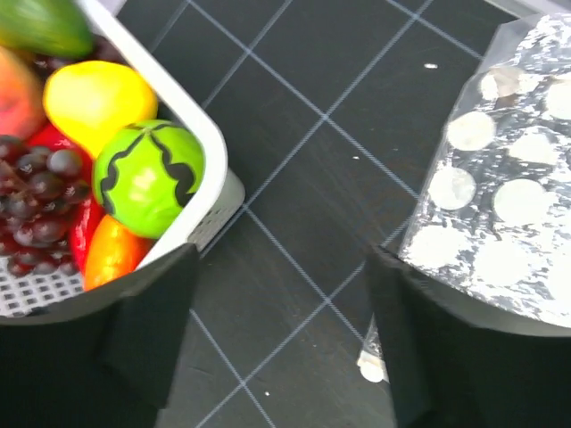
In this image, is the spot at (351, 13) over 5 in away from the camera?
yes
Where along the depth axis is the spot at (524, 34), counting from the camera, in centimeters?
Approximately 24.2 cm.
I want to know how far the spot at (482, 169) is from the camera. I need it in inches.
Roughly 9.5 in.
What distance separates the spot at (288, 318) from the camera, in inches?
11.2 in from the camera.
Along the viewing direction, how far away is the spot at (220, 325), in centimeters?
Roughly 30.6 cm.
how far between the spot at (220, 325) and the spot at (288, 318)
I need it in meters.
approx 0.065 m
